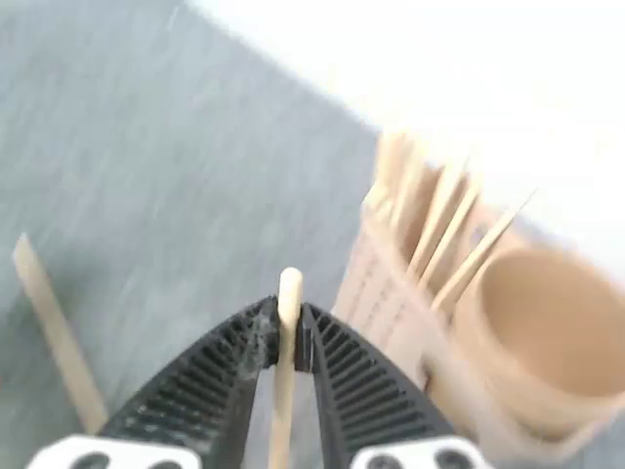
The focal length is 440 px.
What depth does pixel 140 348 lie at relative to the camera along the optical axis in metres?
0.332

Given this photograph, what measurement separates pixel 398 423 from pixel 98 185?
403 mm

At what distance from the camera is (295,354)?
0.409 ft

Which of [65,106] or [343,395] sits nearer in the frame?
[343,395]

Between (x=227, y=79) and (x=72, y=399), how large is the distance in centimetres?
37.8

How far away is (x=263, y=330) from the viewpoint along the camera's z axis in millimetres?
112

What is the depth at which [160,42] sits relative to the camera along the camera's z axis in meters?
0.548

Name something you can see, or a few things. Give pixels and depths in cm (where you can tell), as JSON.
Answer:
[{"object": "brown paper cup", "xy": [547, 342]}, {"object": "slatted wooden basket", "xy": [376, 283], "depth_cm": 27.2}, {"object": "wooden chopstick", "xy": [290, 285]}]

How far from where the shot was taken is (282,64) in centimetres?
56.2

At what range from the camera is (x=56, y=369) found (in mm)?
313

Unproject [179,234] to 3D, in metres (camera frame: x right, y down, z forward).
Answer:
(-0.128, -0.001, 0.394)

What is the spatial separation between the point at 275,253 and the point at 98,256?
0.485 feet

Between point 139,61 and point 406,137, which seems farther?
point 139,61

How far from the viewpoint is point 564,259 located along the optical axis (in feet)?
0.753

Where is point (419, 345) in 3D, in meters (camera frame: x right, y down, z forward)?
(0.055, 0.062, 0.247)

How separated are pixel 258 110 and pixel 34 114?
0.746 ft

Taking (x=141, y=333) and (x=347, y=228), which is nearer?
(x=141, y=333)

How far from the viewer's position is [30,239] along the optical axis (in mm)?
367
